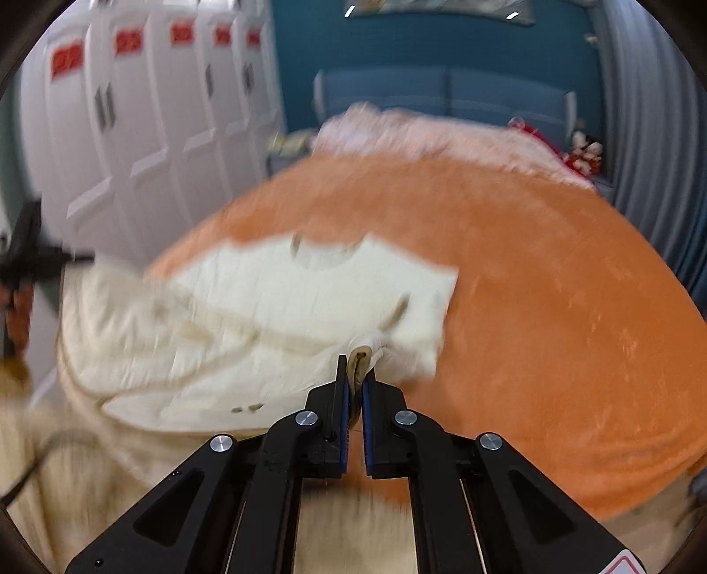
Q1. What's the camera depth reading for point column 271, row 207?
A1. It's roughly 92 centimeters from the lens.

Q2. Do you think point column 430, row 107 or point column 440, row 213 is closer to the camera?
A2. Pretty sure it's point column 440, row 213.

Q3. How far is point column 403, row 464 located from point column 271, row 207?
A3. Just about 97 centimeters.

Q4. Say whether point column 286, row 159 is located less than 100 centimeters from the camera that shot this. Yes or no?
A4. No

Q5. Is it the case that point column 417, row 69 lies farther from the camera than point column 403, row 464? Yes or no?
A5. Yes

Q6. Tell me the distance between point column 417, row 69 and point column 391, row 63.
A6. I'd say 19 centimeters.

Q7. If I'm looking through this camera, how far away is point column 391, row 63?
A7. Depth: 142 centimeters.

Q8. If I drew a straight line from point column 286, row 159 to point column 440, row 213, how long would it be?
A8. That's roughly 163 centimeters.

